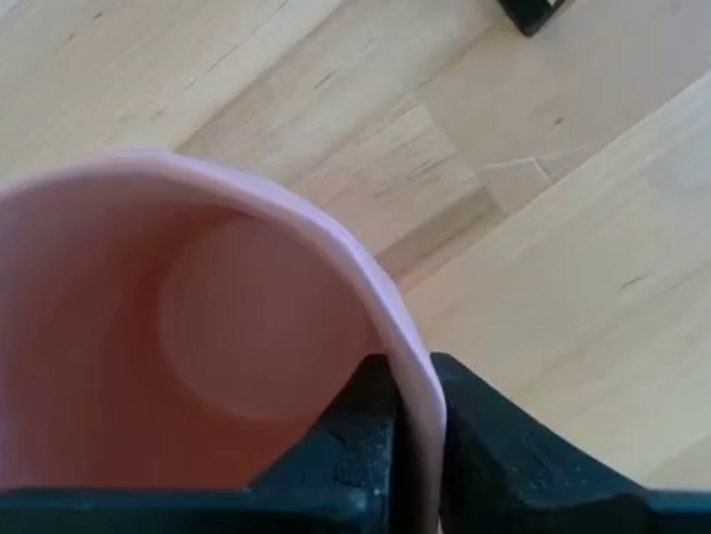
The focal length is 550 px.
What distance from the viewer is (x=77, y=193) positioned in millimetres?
83

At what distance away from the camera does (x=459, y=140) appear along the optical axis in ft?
0.529

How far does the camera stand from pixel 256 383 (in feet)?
0.487

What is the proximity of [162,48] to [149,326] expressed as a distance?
82mm

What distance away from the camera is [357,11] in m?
0.158

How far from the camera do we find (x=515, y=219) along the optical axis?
0.164 metres

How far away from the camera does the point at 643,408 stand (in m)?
0.170

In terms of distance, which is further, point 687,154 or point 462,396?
point 687,154

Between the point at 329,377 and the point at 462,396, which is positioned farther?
the point at 329,377

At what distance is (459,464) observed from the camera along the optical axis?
75mm

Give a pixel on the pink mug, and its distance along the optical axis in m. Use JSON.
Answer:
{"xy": [111, 376], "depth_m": 0.126}

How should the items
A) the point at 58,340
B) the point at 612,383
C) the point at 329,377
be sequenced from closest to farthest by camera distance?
the point at 58,340, the point at 329,377, the point at 612,383

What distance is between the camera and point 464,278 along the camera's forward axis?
16.7 cm

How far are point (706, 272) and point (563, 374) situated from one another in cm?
5.2

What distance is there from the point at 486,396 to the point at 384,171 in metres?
0.093

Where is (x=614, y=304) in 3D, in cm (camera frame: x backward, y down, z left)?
(-16.6, 1.1, -7.8)

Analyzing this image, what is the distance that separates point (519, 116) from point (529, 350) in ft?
0.229

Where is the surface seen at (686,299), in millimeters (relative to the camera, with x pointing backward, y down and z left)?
(-165, 10, -100)
